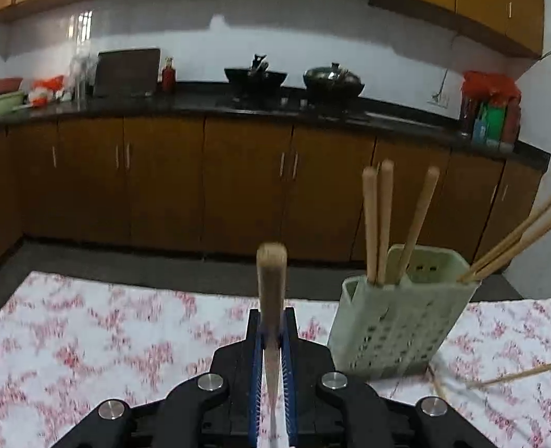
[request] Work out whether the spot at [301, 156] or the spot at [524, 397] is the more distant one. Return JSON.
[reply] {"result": "spot at [301, 156]"}
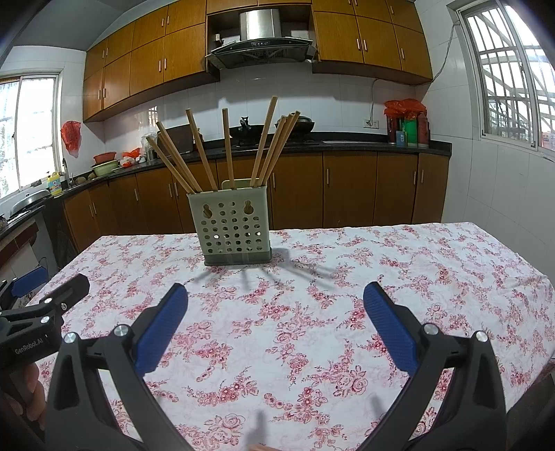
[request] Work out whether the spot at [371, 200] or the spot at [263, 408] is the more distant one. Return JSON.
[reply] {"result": "spot at [371, 200]"}
